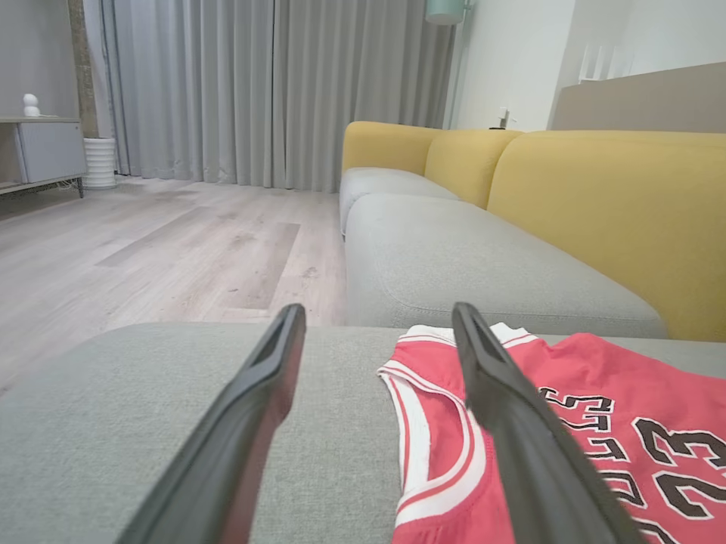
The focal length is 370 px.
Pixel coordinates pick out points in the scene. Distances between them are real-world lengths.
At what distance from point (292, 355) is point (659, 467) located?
1.000ft

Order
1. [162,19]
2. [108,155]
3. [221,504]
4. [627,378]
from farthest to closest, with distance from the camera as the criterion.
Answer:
1. [162,19]
2. [108,155]
3. [627,378]
4. [221,504]

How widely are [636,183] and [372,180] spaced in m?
1.37

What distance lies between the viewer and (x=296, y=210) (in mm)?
2759

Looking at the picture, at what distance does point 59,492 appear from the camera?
0.22 metres

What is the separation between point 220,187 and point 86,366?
10.965ft

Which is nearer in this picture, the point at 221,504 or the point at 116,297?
the point at 221,504

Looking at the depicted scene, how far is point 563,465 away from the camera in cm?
5.8

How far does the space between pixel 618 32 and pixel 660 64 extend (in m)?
0.32

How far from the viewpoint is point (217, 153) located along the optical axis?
3.52 m

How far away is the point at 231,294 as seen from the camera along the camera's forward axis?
136.1 centimetres

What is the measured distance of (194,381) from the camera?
326 mm

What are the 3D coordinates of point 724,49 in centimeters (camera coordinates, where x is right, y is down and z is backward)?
(121.0, -75.3, -114.8)

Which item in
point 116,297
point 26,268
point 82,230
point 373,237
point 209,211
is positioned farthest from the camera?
point 209,211

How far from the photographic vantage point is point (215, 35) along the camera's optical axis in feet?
10.47

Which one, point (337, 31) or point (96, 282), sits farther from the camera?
point (337, 31)

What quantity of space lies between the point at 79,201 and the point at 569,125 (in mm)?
2911

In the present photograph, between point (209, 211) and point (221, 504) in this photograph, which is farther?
point (209, 211)

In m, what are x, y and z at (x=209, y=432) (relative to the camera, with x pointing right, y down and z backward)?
(-0.027, 0.029, -0.066)

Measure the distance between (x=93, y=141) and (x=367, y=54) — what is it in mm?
2300

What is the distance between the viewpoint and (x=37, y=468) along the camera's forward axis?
23.4 cm

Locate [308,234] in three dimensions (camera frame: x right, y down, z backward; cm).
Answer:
(-31.8, -21.8, -219.6)

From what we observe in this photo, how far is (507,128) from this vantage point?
86.54 inches
